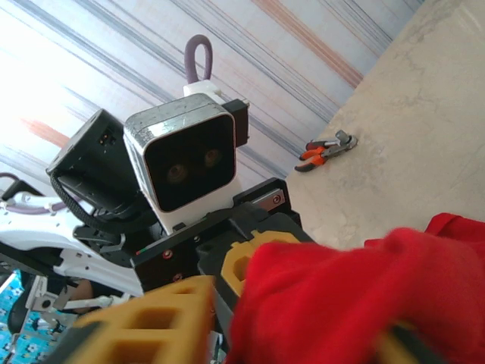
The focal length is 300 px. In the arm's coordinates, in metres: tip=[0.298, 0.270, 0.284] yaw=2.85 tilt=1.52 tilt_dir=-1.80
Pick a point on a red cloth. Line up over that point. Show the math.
Red cloth: pixel (347, 291)
Where the gripper would land: below the image
Offset right in the image ≈ 0.032 m
Offset up in the image ≈ -0.020 m (measured parallel to the ground, though from here the point appears above the landing spot)
Image right, in the arm's axes = (cos(yaw), sin(yaw)) = (cos(2.85), sin(2.85)) = (-0.958, 0.287)
Image up, in the arm's axes = (-sin(yaw), cos(yaw)) = (-0.287, -0.958)
Move = offset right * image right + offset up * image up = 0.032 * (-0.958, 0.287) + (-0.020) * (-0.287, -0.958) = (-0.025, 0.028) m
Target = tip + move = (0.298, 0.270) + (-0.025, 0.028) = (0.273, 0.298) m
Length of the move = sqrt((-0.025)^2 + 0.028^2) = 0.038 m
Already lined up (within 0.02 m)? 0.038 >= 0.02, so no
